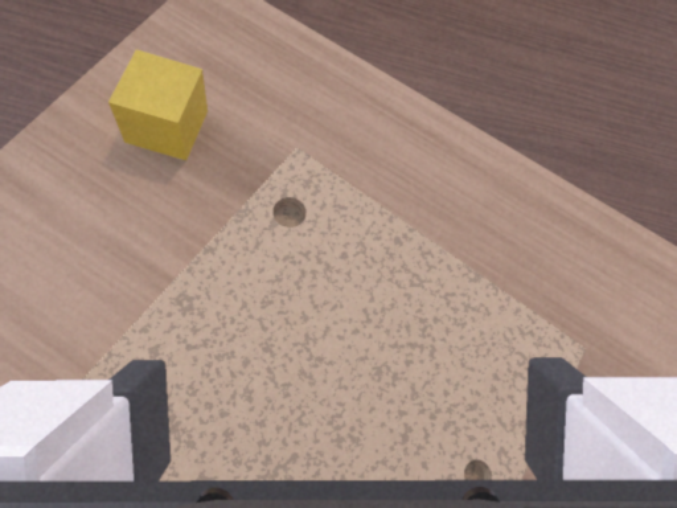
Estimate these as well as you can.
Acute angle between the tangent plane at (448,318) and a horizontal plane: 0°
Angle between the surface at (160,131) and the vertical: 0°
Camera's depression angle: 67°
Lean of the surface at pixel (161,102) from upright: 90°
